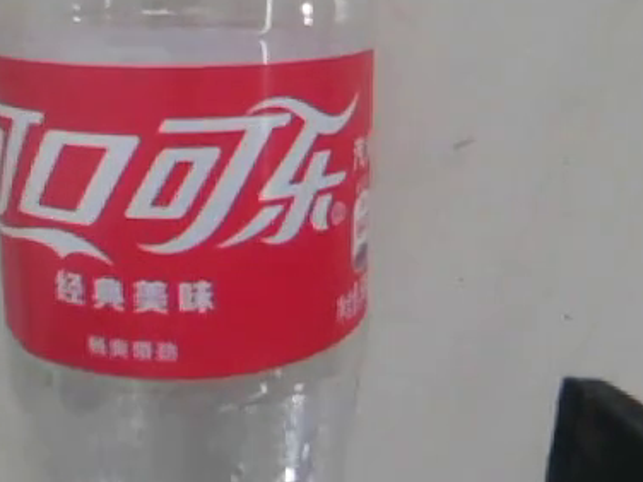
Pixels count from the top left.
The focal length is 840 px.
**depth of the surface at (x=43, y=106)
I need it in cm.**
11.3

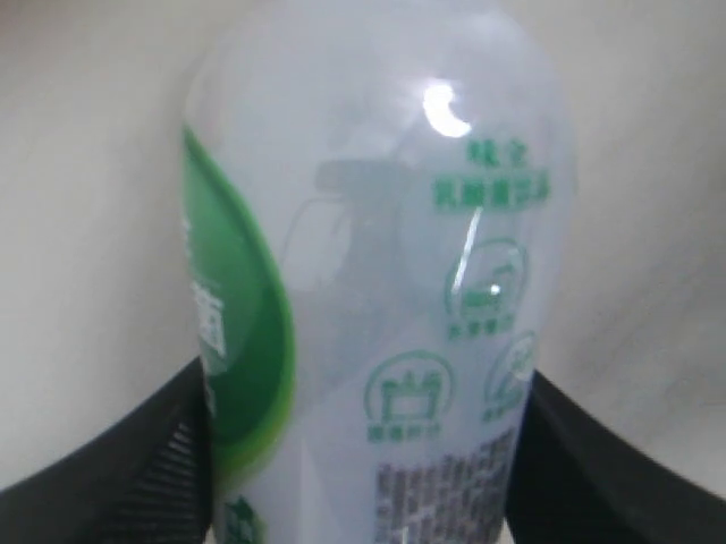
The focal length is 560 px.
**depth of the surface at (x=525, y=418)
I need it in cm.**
9.7

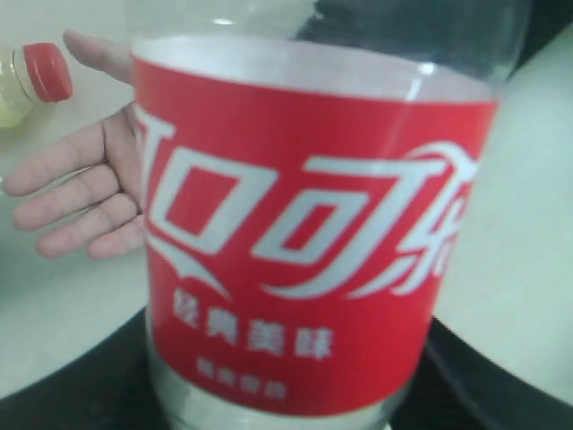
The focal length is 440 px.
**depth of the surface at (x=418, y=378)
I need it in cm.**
8.4

